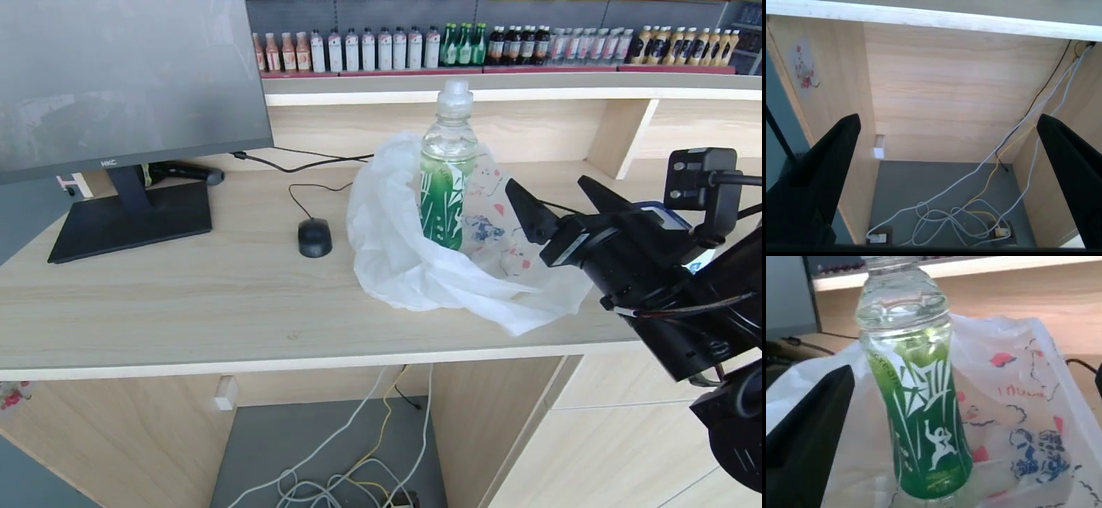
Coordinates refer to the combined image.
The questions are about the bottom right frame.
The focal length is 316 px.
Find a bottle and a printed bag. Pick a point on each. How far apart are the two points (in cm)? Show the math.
Bottle: at (923, 414), depth ≈ 23.9 cm
Printed bag: at (1042, 453), depth ≈ 31.4 cm
Difference in the image plane ≈ 12.0 cm
Depth difference = 31.4 − 23.9 = 7.5 cm
Distance = √(difference in the image plane² + depth difference²) = √(12.0² + 7.5²) = 14.2 cm
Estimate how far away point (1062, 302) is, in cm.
50.8
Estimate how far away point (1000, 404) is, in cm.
38.7
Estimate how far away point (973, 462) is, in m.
0.317
